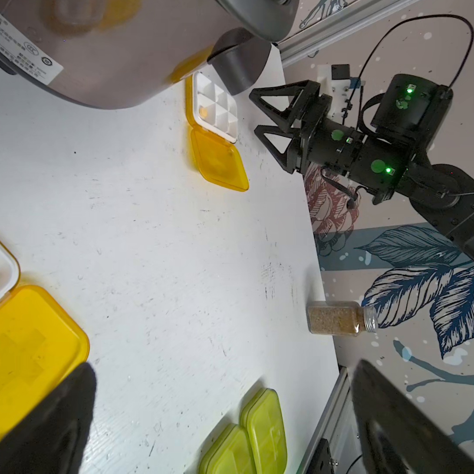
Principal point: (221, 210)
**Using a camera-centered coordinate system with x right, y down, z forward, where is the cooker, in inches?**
-2.8, -3.3, 6.8

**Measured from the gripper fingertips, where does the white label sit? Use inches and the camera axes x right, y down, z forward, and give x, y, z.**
-4.6, -5.5, 2.6

